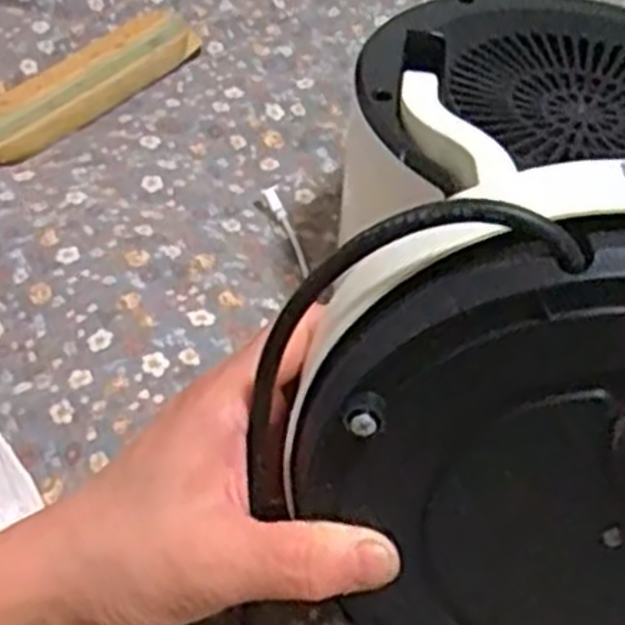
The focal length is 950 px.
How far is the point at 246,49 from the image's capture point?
26.54 inches

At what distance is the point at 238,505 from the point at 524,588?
9.5cm

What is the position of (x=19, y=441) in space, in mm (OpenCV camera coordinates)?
(-129, 56, 443)

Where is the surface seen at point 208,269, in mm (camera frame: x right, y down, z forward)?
(-52, -22, 482)

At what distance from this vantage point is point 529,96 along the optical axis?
16.52 inches

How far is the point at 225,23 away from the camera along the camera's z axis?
0.69m

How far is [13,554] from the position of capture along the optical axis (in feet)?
1.05

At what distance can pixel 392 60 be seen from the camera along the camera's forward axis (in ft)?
1.33

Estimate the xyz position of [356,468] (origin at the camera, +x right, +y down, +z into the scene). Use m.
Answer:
(0.013, 0.045, 0.286)

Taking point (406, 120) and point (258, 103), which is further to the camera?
point (258, 103)

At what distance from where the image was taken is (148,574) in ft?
1.00

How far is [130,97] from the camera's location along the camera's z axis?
2.038ft

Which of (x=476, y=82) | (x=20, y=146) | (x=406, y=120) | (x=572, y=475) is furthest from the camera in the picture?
(x=20, y=146)

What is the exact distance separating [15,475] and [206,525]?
161mm

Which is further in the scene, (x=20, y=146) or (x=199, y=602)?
(x=20, y=146)

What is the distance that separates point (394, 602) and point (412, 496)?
48mm

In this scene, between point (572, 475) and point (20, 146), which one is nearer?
point (572, 475)

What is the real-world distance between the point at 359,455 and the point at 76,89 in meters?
0.40

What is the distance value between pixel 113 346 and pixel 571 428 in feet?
0.81

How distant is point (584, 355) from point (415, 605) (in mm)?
112

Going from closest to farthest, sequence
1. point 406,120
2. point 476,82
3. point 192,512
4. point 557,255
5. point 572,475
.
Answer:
1. point 557,255
2. point 572,475
3. point 192,512
4. point 406,120
5. point 476,82

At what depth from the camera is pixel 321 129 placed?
0.60 metres

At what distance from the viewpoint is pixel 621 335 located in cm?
24.9
